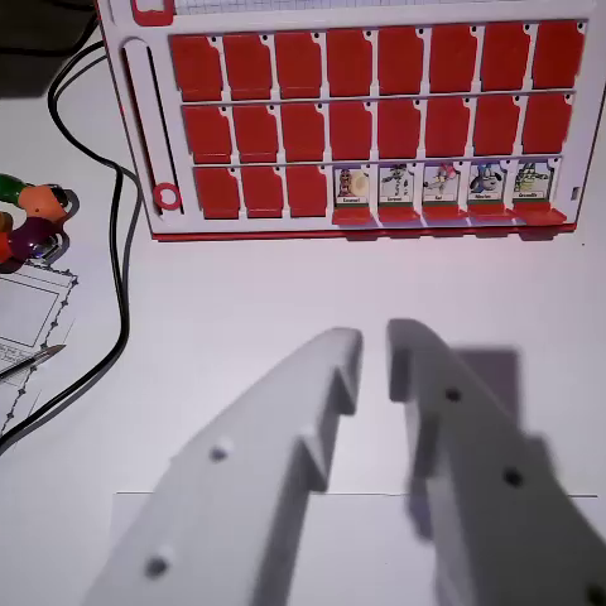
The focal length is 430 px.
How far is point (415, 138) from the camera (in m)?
0.289
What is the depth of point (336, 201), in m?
0.309
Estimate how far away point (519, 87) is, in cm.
27.3
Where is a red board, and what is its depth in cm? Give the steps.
Pixel: (196, 59)
Endpoints: (175, 70), (218, 65)
Apparent span = sqrt((218 - 175)^2 + (70 - 65)^2) = 43 px
Real span: about 2.7 cm
Depth = focal length * real span / apparent span = 430 * 2.7 / 43 = 27.0 cm
